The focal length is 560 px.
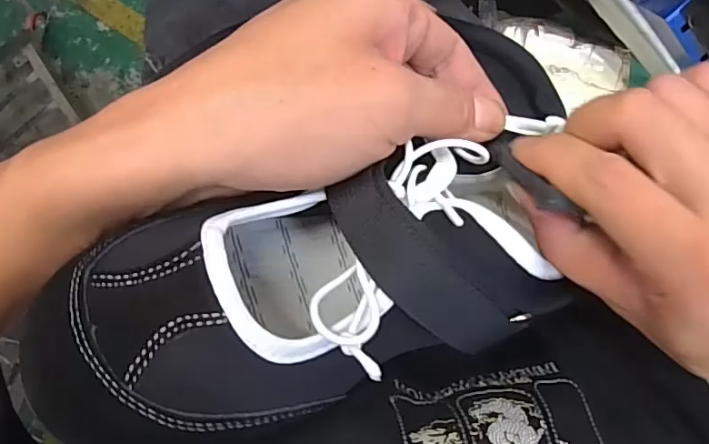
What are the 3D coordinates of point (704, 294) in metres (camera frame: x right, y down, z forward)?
(0.097, 0.019, 0.133)

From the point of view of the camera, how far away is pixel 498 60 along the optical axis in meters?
0.39

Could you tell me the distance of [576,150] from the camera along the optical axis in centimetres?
16.7

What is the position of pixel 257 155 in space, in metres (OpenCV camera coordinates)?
(-0.027, -0.019, 0.155)

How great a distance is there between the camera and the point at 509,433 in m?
0.17

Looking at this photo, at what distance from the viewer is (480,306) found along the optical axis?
0.17m

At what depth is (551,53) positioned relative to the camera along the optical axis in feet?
2.45

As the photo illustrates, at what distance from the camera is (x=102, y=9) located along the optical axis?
120.9cm

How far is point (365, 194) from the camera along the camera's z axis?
174mm

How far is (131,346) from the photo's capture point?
13.6cm

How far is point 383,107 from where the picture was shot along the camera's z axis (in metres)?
0.16

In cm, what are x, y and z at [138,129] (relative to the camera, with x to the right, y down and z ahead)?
(-6.4, -2.8, 15.5)
